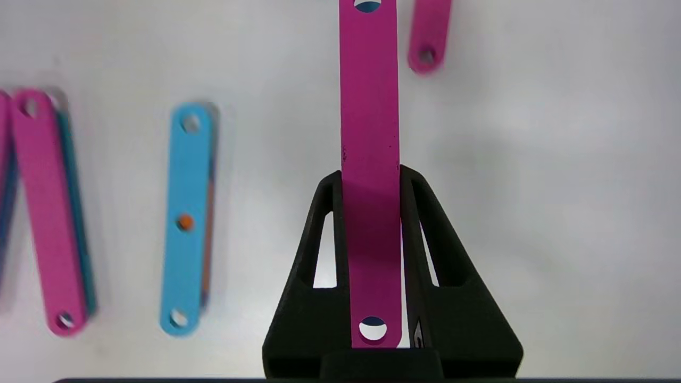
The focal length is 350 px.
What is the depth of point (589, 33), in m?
0.175
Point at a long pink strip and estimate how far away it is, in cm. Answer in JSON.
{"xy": [429, 23], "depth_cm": 17.0}
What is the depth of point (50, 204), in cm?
17.7
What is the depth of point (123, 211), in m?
0.187
